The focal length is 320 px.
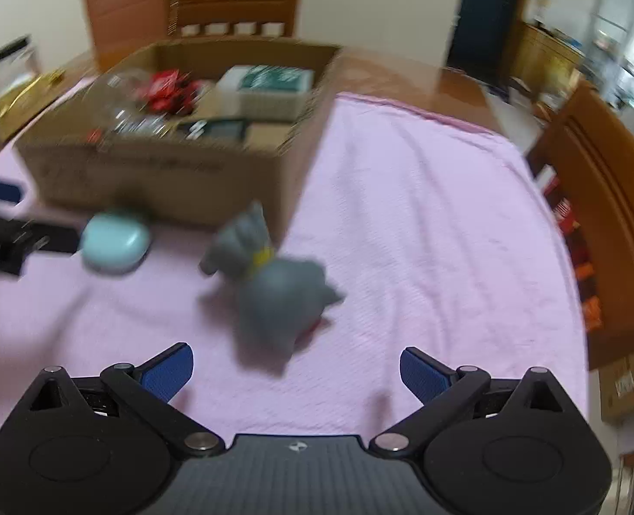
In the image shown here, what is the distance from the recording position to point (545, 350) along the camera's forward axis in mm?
185

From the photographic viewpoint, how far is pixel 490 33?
103.25 inches

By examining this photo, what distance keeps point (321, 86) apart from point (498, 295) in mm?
202

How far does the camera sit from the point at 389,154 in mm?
297

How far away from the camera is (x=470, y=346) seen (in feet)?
0.604

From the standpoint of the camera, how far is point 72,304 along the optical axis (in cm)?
17.6

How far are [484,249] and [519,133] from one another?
8.634 feet

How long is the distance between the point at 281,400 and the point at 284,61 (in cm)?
35.4

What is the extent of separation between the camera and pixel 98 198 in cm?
20.9

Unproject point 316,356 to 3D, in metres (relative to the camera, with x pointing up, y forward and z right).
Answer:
(-0.056, 0.177, 0.000)

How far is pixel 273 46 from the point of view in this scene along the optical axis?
0.317m

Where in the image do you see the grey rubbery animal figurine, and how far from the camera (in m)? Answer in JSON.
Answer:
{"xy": [278, 288], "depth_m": 0.150}

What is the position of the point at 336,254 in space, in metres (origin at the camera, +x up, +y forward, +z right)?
(0.002, 0.220, 0.013)

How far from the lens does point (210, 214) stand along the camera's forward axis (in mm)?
204

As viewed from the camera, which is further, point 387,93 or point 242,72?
point 387,93

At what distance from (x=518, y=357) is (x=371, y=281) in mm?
118

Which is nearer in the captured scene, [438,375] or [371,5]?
[438,375]
